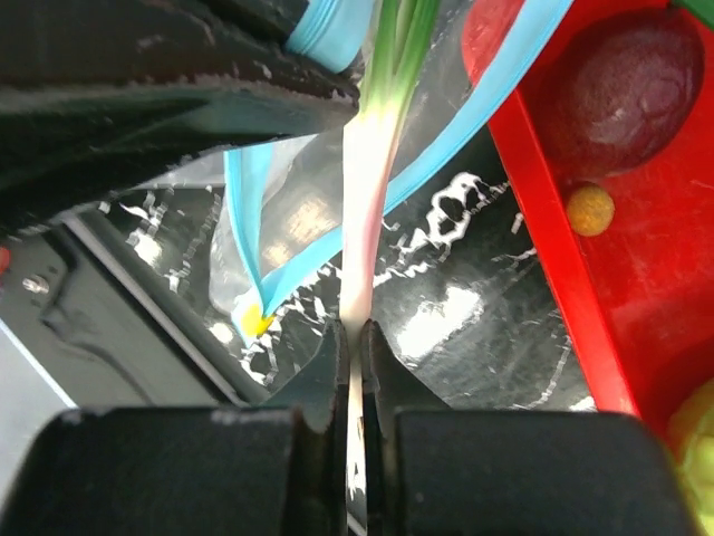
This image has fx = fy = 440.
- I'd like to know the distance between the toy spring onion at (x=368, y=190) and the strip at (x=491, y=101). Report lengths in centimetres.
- Straight line: 6.1 centimetres.
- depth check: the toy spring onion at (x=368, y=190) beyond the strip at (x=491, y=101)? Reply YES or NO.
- NO
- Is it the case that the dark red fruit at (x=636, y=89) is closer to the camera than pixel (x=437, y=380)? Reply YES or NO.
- YES
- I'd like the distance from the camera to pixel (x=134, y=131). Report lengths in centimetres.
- 6.4 centimetres, roughly.
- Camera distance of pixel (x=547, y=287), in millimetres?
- The camera is 235 millimetres from pixel (x=547, y=287).
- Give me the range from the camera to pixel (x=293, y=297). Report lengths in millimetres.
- Roughly 286 millimetres from the viewpoint.
